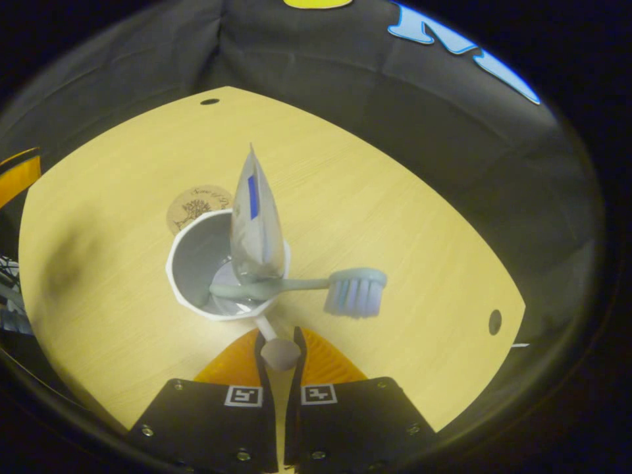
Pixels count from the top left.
**what depth is the white plastic cup at <186, 263> at
Tell me briefly.**
5.0 in or so.

**what depth is pixel <110, 289> at
Tell me briefly.**
6.5 in or so.

**what depth is pixel <184, 255> at
Tell me briefly.**
4.9 in or so.

**what depth is the round brown coaster at <196, 203> at
Tell me briefly.**
9.9 in or so.

**what depth is pixel <216, 369> at
Tell me briefly.**
3.0 in or so.

**what depth is pixel <375, 218> at
Tell me briefly.**
11.8 in or so.

**Which one is more distant from the lens: pixel <415, 207> or pixel <176, 345>? Tell me briefly.**
Looks like pixel <415, 207>.

**How much distance separates the camera from pixel <170, 360>? Answer in a sentence.**
I'd say 5.9 in.

